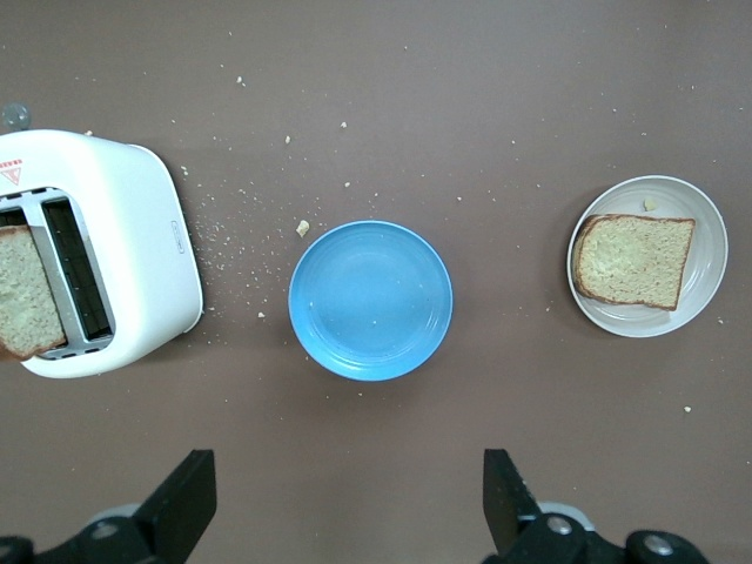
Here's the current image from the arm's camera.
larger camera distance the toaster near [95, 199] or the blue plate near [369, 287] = blue plate
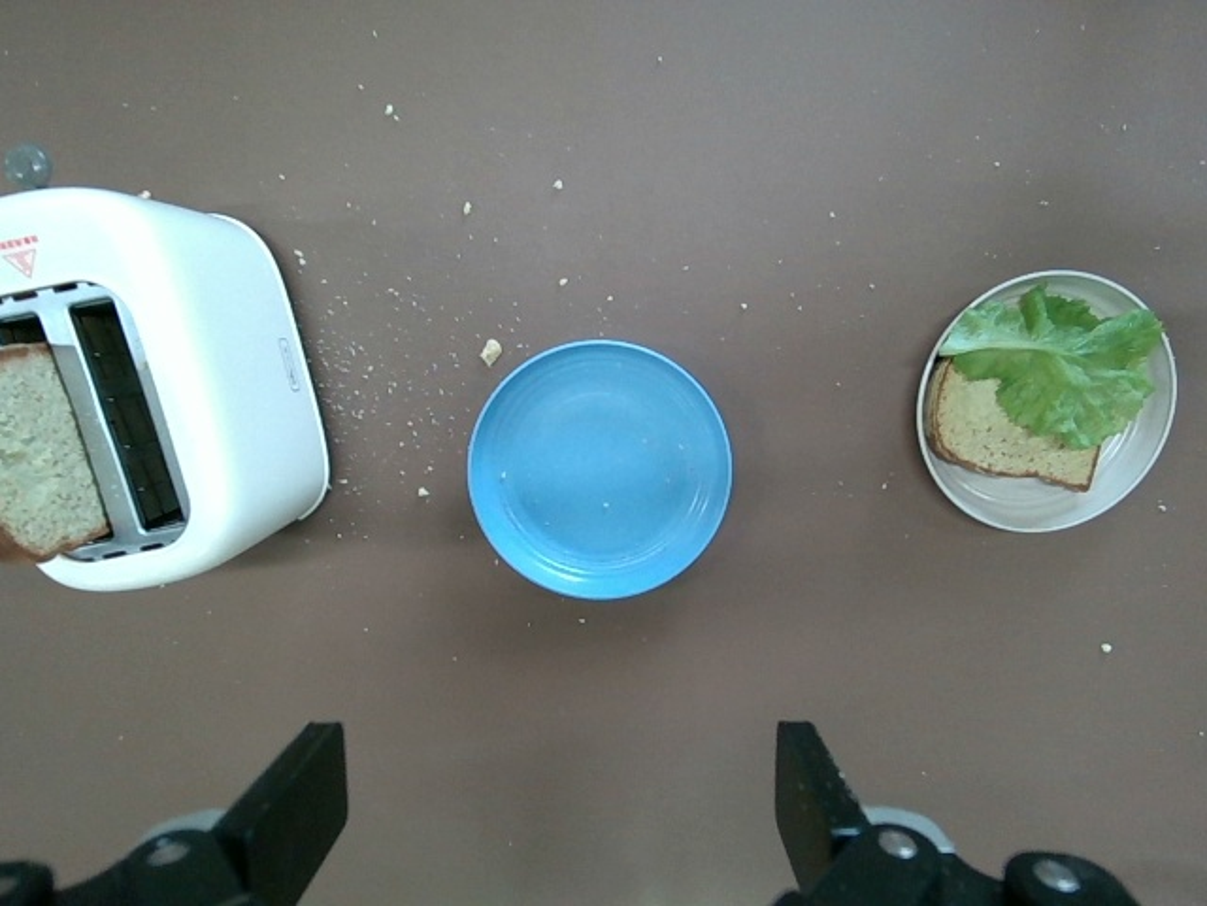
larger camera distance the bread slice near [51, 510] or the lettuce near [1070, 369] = lettuce
